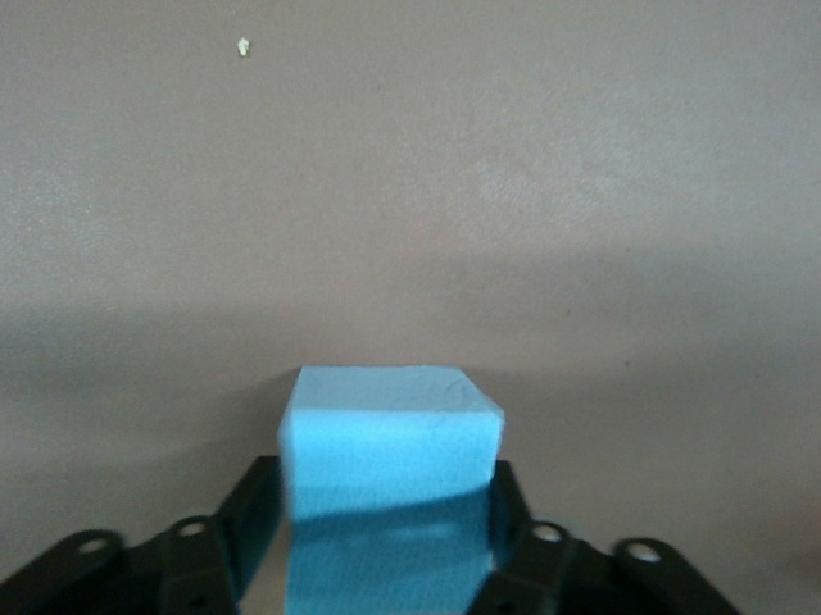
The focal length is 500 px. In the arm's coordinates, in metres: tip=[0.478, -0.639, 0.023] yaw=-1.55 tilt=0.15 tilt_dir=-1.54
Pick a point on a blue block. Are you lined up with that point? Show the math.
Blue block: pixel (389, 493)
Spot straight below the gripper: (383, 500)
Offset right in the image: about -0.001 m
Offset up in the image: about 0.013 m
Image right, in the arm's axes = (cos(yaw), sin(yaw)) = (cos(-1.55), sin(-1.55)) = (0.021, -1.000)
Image up, in the arm's axes = (-sin(yaw), cos(yaw)) = (1.000, 0.021)
Move = offset right * image right + offset up * image up = -0.001 * (0.021, -1.000) + 0.013 * (1.000, 0.021) = (0.013, 0.001) m
Goal = tip + move = (0.478, -0.639) + (0.013, 0.001) = (0.491, -0.638) m
Length of the move = sqrt(0.013^2 + 0.001^2) = 0.013 m
Lined up (within 0.02 m)? 0.013 < 0.02, so yes
